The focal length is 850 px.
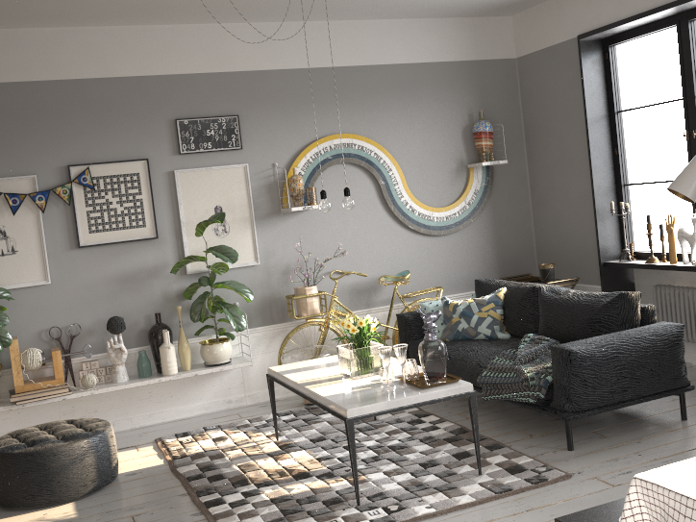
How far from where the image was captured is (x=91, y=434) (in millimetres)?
5024

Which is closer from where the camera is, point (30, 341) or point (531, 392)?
point (531, 392)

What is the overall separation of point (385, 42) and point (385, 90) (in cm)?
41

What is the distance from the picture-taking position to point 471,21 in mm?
7430

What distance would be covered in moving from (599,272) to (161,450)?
369cm

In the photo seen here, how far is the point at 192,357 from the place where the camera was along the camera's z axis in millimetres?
6637

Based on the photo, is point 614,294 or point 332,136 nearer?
point 614,294

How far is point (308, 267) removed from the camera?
6953mm

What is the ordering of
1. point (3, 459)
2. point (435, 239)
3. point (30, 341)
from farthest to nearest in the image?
point (435, 239), point (30, 341), point (3, 459)

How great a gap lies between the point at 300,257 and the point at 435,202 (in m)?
1.31

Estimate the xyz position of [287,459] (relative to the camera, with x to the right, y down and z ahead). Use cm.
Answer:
(-36, 119, 517)

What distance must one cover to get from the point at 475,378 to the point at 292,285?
1972 millimetres

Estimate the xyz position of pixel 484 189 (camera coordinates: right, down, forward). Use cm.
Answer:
(121, -63, 749)

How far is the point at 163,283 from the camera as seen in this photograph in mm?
6544

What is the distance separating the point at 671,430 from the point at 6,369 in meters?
4.49

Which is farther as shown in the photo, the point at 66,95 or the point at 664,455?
the point at 66,95

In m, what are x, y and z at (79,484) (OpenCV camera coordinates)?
(-1.52, 1.26, 4.90)

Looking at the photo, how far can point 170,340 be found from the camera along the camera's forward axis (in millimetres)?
6412

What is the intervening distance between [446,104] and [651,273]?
224 centimetres

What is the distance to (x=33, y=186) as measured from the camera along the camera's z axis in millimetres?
6169

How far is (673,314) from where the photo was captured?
642 cm

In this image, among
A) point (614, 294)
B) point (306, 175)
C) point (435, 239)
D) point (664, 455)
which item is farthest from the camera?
point (435, 239)

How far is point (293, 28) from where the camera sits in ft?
22.5
